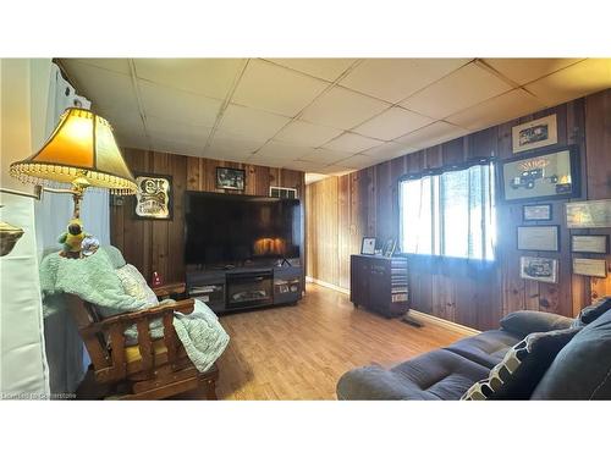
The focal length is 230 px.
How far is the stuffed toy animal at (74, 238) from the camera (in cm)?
89.4
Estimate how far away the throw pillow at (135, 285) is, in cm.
153.4
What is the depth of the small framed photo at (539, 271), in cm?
204.7
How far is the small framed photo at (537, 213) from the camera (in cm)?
206.2
